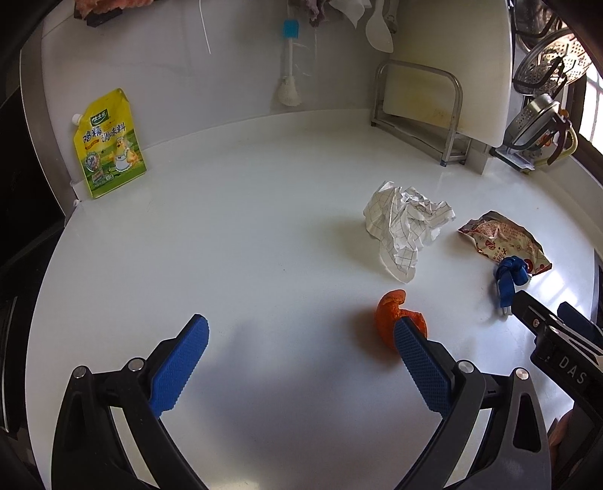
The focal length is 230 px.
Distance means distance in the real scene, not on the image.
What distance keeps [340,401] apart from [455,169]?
40.6 cm

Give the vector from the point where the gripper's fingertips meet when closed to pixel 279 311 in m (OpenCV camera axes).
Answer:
(-0.016, 0.007, 0.028)

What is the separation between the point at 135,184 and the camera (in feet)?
1.013

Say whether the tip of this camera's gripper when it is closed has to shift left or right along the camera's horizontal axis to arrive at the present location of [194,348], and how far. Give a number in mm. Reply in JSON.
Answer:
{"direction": "left", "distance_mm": 49}

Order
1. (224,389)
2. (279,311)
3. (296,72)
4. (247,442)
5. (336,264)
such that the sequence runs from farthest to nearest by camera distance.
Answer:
1. (296,72)
2. (336,264)
3. (279,311)
4. (224,389)
5. (247,442)

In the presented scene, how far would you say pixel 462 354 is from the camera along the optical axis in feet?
0.413

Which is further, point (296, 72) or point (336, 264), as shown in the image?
point (296, 72)

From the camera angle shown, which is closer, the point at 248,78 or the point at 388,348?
the point at 388,348

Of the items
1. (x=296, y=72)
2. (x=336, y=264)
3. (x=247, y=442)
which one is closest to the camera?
(x=247, y=442)

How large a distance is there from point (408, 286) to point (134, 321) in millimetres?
225

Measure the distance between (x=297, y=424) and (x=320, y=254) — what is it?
0.133 m

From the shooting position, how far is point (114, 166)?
0.287m

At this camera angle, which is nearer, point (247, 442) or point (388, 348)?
point (247, 442)

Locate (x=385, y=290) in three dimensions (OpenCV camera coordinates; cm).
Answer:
(6.4, 3.0, 16.8)

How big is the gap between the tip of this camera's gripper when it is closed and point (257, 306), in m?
0.044

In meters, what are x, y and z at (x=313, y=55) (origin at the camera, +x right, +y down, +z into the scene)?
(0.022, -0.375, 0.322)

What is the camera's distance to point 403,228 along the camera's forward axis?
17.2 centimetres

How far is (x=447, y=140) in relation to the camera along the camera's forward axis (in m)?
0.299

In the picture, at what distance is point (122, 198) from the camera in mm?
281

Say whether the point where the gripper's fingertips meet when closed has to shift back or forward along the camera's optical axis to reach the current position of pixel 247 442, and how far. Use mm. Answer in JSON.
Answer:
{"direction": "back", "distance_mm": 34}

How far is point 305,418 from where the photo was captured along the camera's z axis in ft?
0.355

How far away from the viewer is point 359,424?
0.104 metres

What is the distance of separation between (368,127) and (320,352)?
1.611 ft

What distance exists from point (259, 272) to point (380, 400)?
0.425ft

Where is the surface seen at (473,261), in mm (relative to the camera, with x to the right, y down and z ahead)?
(172, 10, 185)

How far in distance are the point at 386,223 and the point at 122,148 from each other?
426 mm

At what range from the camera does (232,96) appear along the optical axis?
13.19 inches
